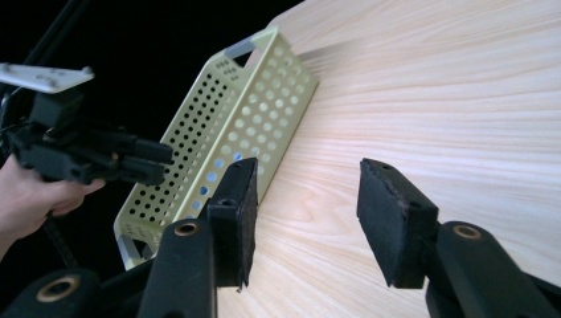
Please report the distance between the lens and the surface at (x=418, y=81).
Approximately 24.1 centimeters
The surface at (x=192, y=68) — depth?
Approximately 100.2 centimeters
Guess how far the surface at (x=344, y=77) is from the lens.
Approximately 31.9 centimeters
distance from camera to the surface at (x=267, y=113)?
Approximately 30.9 centimeters
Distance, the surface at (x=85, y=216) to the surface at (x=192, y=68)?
Approximately 59.9 centimeters
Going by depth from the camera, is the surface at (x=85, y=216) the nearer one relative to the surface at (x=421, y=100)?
Nope
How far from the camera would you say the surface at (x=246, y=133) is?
Approximately 29.6 centimeters
